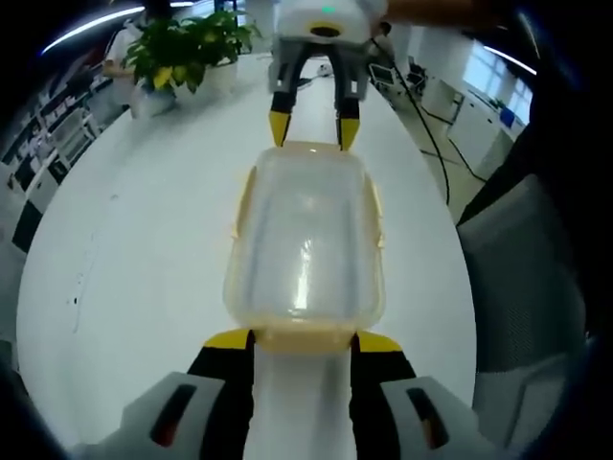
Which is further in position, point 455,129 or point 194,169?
point 455,129

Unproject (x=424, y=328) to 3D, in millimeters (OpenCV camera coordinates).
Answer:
(132, 99, 176)

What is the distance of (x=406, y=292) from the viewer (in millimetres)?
197

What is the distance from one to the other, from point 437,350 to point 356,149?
32.9cm

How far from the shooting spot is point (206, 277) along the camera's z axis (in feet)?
0.645

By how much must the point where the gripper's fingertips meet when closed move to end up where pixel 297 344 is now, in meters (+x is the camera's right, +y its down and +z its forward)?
(-0.001, 0.013, -0.016)

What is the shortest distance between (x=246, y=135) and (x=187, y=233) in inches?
8.67

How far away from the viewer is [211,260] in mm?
207

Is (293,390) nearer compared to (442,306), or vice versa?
(293,390)

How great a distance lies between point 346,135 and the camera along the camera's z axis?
188mm

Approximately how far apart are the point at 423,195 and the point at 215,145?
0.371 metres

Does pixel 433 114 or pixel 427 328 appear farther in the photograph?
pixel 433 114

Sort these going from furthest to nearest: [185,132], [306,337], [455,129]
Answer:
[455,129], [185,132], [306,337]

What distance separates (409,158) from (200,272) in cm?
38.9

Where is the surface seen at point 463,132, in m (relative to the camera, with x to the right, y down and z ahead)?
(2.108, -1.378, 1.780)

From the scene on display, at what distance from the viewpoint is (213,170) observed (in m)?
0.283

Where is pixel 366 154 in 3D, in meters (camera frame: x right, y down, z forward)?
(0.108, -0.142, 0.319)

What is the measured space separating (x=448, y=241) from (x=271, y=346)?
26.7 centimetres

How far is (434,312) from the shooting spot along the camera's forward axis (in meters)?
0.184

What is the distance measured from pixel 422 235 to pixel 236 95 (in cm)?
59.7

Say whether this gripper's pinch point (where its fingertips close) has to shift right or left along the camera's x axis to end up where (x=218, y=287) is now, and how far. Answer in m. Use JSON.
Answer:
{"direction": "left", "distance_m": 0.085}

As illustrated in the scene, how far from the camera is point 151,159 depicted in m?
0.308

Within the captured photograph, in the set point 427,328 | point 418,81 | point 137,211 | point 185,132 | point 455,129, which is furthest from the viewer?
point 418,81

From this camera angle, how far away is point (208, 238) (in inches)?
8.71

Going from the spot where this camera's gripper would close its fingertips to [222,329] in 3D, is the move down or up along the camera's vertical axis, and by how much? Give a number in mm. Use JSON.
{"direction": "down", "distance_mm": 39}

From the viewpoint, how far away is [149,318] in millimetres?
165

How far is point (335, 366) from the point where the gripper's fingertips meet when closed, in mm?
83
